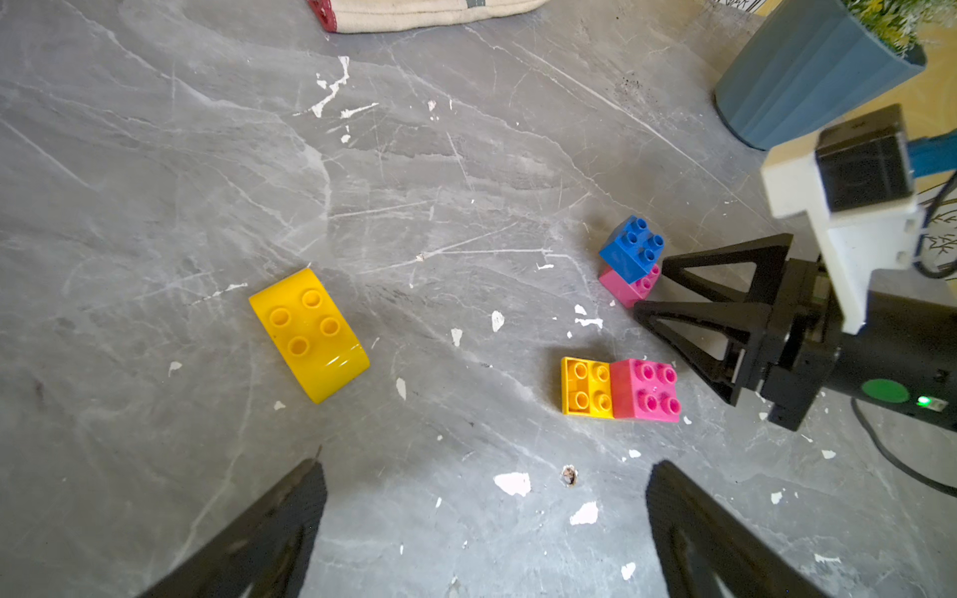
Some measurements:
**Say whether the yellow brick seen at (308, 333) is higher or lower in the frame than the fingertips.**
higher

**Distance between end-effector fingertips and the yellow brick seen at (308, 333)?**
11.4 cm

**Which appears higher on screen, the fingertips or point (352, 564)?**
the fingertips

